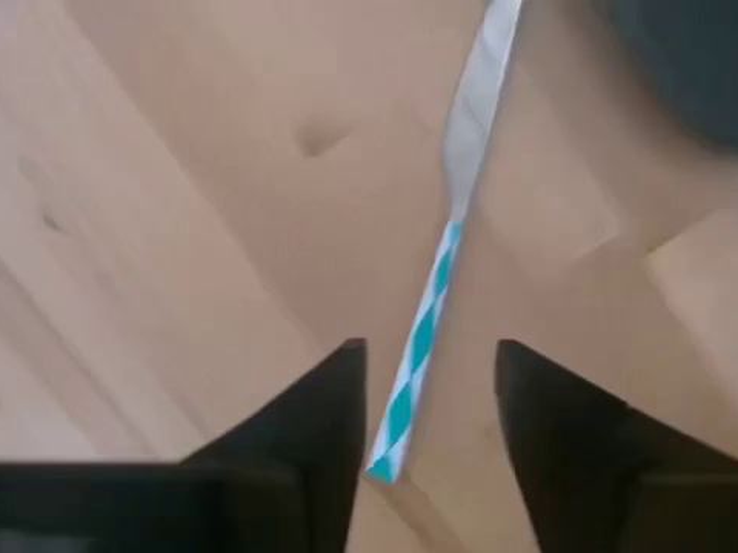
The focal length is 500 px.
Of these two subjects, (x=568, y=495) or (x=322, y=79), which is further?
(x=322, y=79)

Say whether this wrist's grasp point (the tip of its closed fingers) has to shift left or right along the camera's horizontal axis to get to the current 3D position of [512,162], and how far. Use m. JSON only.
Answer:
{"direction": "right", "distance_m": 0.045}

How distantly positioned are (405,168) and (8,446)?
0.229 meters

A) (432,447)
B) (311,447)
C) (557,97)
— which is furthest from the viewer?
(432,447)

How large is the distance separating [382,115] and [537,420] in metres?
0.157

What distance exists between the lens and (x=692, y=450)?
6.0 centimetres

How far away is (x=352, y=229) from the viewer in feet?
0.702

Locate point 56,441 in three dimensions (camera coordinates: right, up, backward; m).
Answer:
(-0.148, -0.078, -0.241)

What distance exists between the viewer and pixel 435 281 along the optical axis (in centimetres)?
21.4

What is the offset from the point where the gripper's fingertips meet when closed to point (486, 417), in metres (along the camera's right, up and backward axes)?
(0.039, -0.045, -0.115)

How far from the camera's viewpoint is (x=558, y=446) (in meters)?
0.071

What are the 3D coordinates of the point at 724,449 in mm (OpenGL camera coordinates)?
(162, -79, -220)

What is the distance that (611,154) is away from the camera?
0.202 m

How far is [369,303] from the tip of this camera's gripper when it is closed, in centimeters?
11.1

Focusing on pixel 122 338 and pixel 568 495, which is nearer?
pixel 568 495

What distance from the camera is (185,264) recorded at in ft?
0.727

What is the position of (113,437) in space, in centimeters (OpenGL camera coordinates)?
(-12.0, -7.6, -23.8)

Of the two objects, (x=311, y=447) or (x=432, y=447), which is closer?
(x=311, y=447)

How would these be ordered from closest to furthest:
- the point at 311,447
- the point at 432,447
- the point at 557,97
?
the point at 311,447
the point at 557,97
the point at 432,447

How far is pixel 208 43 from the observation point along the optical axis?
0.673 feet

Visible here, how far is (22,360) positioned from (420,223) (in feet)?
0.634

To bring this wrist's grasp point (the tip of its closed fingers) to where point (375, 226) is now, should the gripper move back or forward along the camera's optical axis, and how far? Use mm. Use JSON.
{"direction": "forward", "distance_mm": 104}

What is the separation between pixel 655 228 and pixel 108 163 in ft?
0.768

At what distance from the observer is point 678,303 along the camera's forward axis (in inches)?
8.30

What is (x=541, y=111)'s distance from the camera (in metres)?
0.201

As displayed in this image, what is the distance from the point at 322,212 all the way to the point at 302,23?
0.249 ft

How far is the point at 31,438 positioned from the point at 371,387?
6.48 inches
